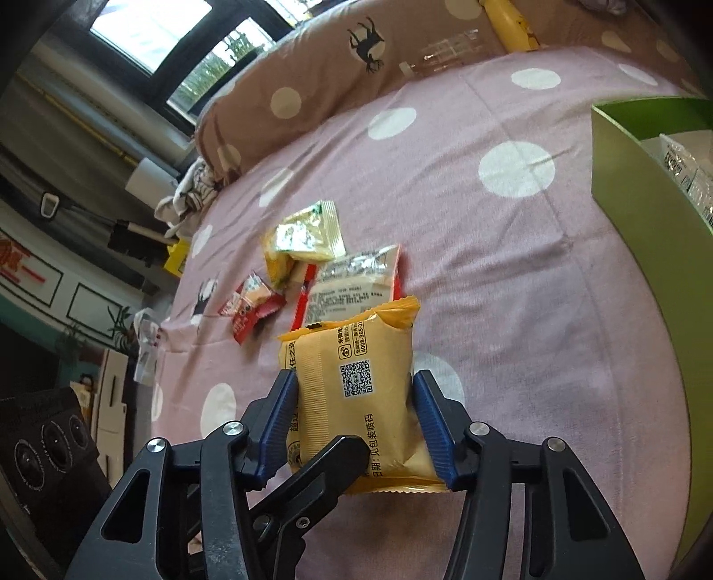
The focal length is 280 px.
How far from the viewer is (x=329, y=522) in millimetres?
136

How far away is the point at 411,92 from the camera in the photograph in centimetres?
30.3

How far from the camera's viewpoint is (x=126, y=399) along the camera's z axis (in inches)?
55.58

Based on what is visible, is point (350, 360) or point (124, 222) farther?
point (124, 222)

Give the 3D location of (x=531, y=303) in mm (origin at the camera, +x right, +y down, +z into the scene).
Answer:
(100, -1, 133)

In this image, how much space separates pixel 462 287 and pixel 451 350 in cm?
4.1

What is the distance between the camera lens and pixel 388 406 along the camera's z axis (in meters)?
0.101

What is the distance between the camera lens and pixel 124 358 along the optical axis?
58.43 inches

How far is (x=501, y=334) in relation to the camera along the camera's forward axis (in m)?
0.136

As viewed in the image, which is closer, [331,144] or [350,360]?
[350,360]

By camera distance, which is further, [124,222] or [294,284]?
[124,222]

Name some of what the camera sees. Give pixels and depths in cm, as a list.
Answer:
- yellow snack packet [357,393]: 10.6 cm

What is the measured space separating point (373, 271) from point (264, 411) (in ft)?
0.425

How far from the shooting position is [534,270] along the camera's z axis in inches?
5.43

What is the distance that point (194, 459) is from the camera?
64mm

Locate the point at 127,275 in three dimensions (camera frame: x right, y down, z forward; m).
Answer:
(-1.934, -0.256, 1.748)

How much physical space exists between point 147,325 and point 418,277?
878 mm

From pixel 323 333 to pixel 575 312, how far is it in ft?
0.443
